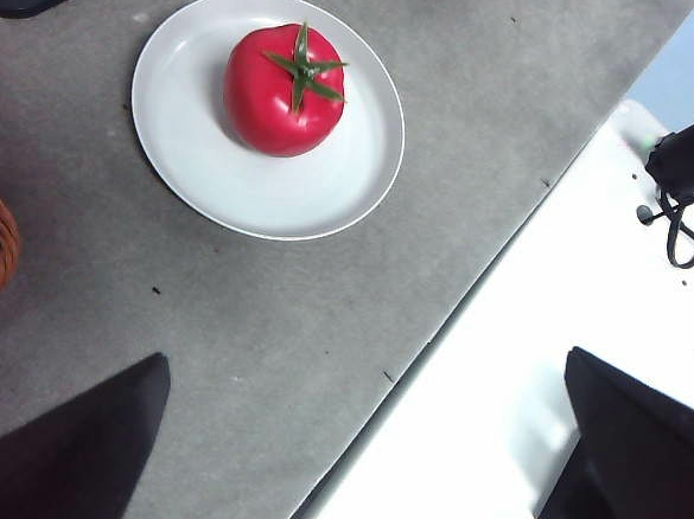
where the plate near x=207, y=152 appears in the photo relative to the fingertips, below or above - above
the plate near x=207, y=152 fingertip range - 27.2 cm
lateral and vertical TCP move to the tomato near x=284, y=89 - left by 5.2 cm / up by 4.0 cm
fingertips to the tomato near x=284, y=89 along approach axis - 22.6 cm
